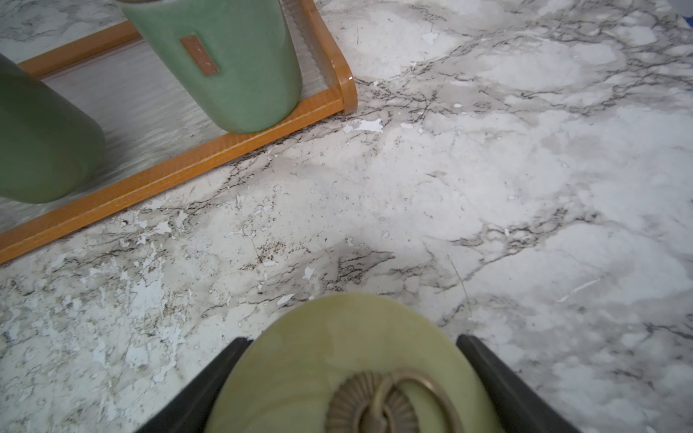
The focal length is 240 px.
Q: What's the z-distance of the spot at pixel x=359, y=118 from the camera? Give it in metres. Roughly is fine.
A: 0.20 m
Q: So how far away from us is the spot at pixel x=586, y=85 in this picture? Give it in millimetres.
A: 197 mm
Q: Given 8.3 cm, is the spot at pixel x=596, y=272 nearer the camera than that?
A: no
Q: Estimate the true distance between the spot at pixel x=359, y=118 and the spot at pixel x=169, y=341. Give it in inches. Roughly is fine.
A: 8 in
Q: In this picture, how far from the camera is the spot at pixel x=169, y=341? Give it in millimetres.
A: 159 mm
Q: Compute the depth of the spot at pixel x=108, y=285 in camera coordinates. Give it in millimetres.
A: 174 mm
